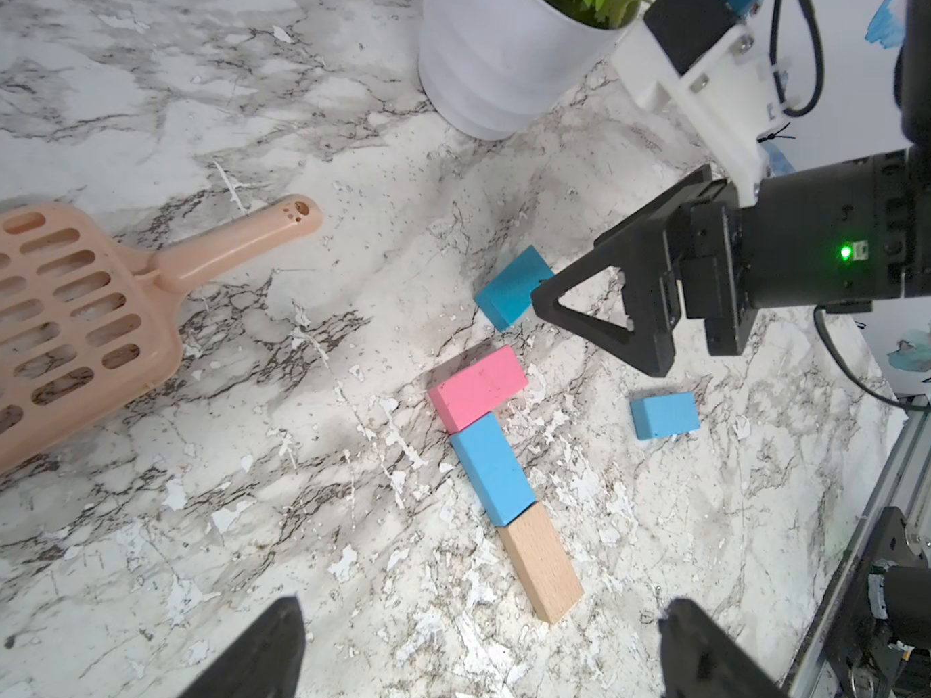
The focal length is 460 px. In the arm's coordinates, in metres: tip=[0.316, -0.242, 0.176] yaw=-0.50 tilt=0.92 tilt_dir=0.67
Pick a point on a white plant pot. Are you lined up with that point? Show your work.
White plant pot: at (492, 63)
Where the gripper would land if lowered vertically: (333, 570)
Gap right in the picture ≈ 0.051 m
Gap up in the picture ≈ 0.269 m
Picture right, in the arm's axes = (cos(yaw), sin(yaw)) = (cos(-0.50), sin(-0.50)) = (0.878, -0.479)
Picture up, in the arm's axes = (-sin(yaw), cos(yaw)) = (0.479, 0.878)
Move = gap right · picture right + gap up · picture up = 0.051 · (0.878, -0.479) + 0.269 · (0.479, 0.878) = (0.174, 0.212) m
Target = tip + move = (0.316, -0.242) + (0.174, 0.212) = (0.490, -0.030) m
Length of the move = √(0.174² + 0.212²) = 0.274 m
Lined up (within 0.02 m)? 0.274 ≥ 0.02, so no
